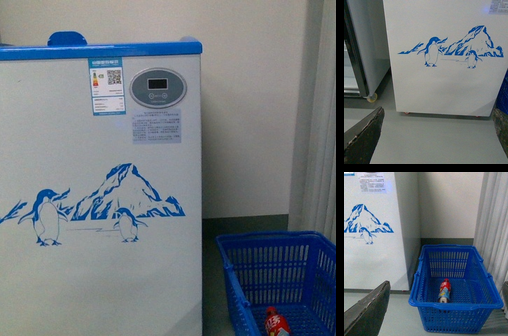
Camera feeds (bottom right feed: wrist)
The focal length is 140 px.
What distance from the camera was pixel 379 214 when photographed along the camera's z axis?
1.779ft

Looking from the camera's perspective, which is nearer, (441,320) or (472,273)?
(441,320)

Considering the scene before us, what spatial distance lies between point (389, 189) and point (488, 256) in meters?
0.652

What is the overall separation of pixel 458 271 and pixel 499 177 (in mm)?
559

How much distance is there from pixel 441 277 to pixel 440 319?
375mm

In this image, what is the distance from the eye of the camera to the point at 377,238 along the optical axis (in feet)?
1.953

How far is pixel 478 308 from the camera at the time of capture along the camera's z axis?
1.514 feet

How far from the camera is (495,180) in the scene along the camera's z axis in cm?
69.5

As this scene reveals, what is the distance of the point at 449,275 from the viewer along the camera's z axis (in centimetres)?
89.8

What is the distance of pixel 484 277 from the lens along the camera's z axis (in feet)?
1.925

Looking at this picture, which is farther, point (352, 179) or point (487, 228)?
point (487, 228)

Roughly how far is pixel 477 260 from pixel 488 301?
0.210m

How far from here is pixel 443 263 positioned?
86.0 cm

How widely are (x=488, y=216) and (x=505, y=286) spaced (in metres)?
0.828

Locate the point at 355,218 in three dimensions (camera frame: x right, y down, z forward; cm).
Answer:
(-27.8, -14.0, 55.5)

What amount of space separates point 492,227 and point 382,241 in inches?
22.59

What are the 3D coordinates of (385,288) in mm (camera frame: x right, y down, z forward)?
(-27, 23, 91)

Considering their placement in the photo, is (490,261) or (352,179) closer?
(352,179)

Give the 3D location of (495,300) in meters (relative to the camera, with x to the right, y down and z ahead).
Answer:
(0.254, 0.170, 0.481)

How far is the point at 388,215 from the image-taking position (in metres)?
0.541

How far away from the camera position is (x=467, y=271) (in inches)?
33.52
